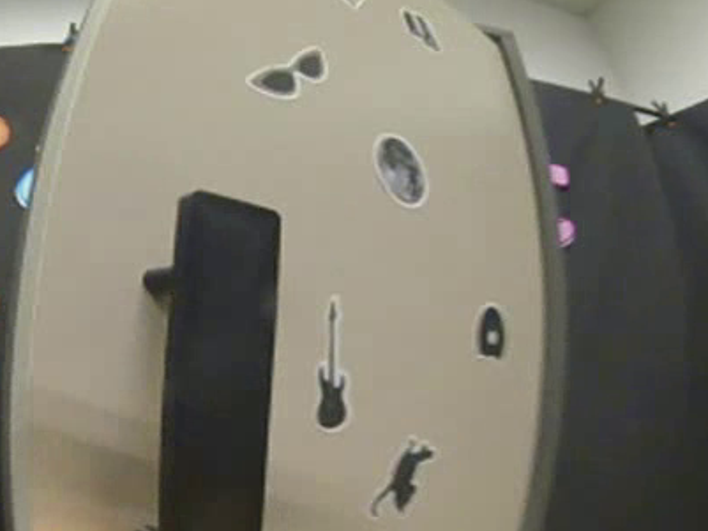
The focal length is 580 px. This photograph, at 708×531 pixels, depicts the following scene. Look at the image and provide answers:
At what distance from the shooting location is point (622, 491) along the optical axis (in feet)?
3.064

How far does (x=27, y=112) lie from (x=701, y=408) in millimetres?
1415

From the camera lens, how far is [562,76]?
7.146 ft

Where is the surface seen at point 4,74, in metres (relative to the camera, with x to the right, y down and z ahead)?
(-0.589, -0.412, 0.809)

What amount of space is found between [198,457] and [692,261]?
124.5 cm

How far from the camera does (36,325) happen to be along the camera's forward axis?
0.414 feet

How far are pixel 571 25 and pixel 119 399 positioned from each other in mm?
2812

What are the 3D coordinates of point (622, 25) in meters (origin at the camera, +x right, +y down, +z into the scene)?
(1.295, -1.271, 2.177)

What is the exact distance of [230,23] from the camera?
0.212 meters

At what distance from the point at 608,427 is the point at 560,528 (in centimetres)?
23.0

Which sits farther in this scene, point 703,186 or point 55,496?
point 703,186

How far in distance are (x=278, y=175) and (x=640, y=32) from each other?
2.583 metres

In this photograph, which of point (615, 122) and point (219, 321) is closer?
point (219, 321)

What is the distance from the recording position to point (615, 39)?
88.23 inches

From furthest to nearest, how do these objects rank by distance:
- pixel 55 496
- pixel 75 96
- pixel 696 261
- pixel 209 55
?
1. pixel 696 261
2. pixel 209 55
3. pixel 75 96
4. pixel 55 496

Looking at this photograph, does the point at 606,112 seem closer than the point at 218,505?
No

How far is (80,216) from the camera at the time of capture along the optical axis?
14.3cm

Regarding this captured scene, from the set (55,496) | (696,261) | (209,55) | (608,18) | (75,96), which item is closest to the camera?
(55,496)

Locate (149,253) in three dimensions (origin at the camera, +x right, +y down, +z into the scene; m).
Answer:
(-0.059, -0.005, 0.157)

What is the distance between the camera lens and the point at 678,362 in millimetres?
1038

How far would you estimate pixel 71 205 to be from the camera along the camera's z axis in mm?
141

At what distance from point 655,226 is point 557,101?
1.258 ft

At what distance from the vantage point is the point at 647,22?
201.8cm
